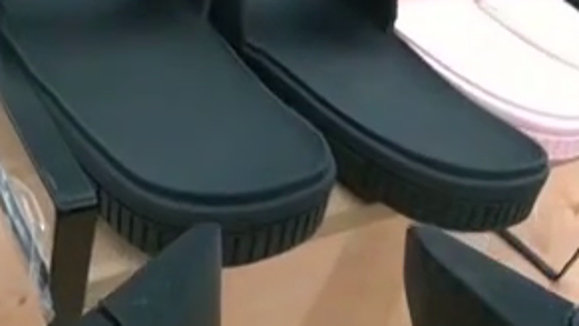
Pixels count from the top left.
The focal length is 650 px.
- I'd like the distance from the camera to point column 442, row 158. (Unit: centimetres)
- Somewhere near 22.3 centimetres.
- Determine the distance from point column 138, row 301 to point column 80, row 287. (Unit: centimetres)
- approx 10.4 centimetres
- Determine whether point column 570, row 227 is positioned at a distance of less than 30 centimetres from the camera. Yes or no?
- No.
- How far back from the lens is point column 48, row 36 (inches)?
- The depth is 9.1 inches.
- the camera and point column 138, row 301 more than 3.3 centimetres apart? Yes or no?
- Yes.
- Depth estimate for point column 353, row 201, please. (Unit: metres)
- Approximately 0.246 metres.
